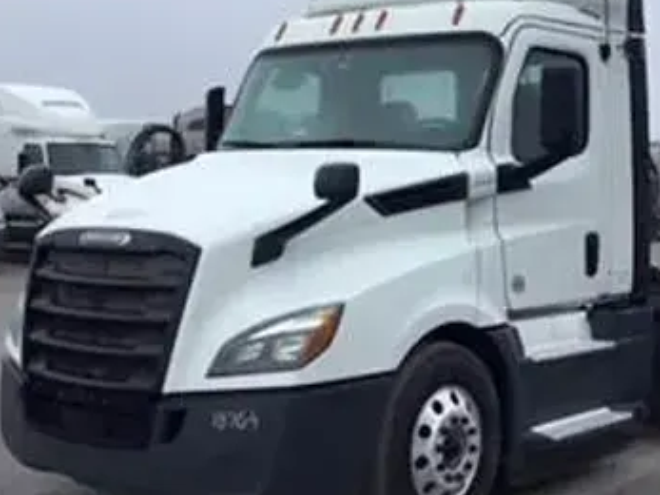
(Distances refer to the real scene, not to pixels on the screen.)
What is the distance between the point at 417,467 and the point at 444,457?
184 millimetres

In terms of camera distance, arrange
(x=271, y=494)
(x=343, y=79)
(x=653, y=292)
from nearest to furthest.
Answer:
(x=271, y=494) → (x=343, y=79) → (x=653, y=292)

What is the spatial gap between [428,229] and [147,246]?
4.49 feet

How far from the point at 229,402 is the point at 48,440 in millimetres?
1052

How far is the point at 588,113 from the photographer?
7372mm

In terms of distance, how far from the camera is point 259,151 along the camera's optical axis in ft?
23.5

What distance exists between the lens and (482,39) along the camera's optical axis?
22.5ft

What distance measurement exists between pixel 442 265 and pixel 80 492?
8.40ft

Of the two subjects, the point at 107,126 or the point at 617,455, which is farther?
the point at 107,126

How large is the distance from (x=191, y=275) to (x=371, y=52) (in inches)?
80.0

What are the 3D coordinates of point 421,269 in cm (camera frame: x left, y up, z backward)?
(-43, -10, -614)

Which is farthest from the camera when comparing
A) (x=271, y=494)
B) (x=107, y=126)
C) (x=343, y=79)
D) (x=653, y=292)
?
(x=107, y=126)

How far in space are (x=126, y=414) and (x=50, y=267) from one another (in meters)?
0.88

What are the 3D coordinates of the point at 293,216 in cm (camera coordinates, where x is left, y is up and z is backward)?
(16, 14, -591)

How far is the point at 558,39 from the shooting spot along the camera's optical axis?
7.18 metres

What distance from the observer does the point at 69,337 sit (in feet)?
20.3

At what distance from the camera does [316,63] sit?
24.1ft

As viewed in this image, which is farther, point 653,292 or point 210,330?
point 653,292

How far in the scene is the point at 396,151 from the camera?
667 cm

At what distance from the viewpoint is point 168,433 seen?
5.75 meters

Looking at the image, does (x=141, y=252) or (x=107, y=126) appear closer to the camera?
(x=141, y=252)

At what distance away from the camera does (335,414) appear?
5.72 meters

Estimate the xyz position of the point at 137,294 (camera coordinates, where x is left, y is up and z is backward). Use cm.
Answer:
(85, -20, -593)
